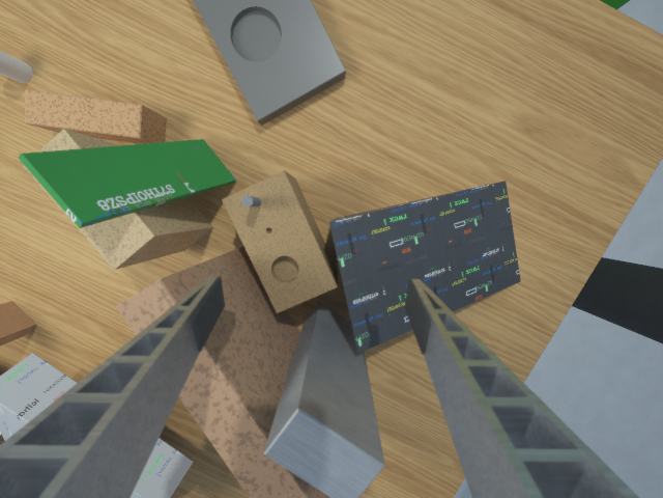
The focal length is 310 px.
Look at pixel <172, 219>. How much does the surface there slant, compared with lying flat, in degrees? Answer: 90
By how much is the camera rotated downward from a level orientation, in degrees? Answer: 83
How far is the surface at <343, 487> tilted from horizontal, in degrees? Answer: 0
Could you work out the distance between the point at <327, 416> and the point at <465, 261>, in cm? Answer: 18.0
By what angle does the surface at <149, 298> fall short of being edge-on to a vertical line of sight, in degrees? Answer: 90
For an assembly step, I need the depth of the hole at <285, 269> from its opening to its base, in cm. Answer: 0.9
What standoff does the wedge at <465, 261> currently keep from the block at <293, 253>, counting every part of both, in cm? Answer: 0.5
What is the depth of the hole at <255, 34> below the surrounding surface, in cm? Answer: 0.6
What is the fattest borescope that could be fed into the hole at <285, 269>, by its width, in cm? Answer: 2.1
